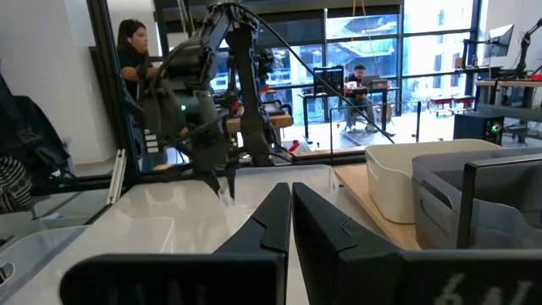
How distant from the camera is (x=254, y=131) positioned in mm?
728

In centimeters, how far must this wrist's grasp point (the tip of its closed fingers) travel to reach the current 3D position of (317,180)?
60.9

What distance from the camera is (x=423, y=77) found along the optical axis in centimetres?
397.1

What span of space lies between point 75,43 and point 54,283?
3.309 metres

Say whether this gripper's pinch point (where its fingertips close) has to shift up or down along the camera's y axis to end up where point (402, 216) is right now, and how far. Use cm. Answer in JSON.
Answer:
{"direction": "down", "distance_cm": 7.1}

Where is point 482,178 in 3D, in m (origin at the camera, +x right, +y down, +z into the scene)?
(0.176, 0.021, 0.228)

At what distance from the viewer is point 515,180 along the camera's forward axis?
0.755 ft

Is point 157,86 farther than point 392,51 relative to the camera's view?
No

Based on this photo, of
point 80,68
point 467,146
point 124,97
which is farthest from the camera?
point 80,68

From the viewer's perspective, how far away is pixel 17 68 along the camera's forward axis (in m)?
2.803

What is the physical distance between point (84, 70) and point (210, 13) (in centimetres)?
318.8

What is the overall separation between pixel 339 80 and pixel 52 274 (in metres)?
3.706

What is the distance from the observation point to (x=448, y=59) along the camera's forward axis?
3.984m

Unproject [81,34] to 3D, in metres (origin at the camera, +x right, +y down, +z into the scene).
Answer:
(-2.057, -1.293, 2.986)

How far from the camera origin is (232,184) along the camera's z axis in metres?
0.477

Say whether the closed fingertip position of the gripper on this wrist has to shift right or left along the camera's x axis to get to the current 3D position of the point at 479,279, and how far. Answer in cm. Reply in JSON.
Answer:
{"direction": "right", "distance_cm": 1.8}

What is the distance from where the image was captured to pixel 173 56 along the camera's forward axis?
43.3 cm

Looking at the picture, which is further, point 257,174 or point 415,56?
point 415,56

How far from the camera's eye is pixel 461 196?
0.237 m

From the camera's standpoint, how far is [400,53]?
3951 mm

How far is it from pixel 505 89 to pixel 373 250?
460.2 cm

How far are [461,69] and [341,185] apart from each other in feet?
14.202

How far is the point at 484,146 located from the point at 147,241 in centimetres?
59.2

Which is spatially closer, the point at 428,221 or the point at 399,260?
the point at 399,260

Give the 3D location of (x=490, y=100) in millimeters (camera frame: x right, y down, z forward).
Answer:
(2890, -692, 3604)

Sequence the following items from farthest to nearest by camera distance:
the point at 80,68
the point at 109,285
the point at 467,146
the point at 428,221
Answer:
the point at 80,68
the point at 467,146
the point at 428,221
the point at 109,285

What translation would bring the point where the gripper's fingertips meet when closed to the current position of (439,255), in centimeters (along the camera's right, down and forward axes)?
(1.3, -0.4, -7.1)
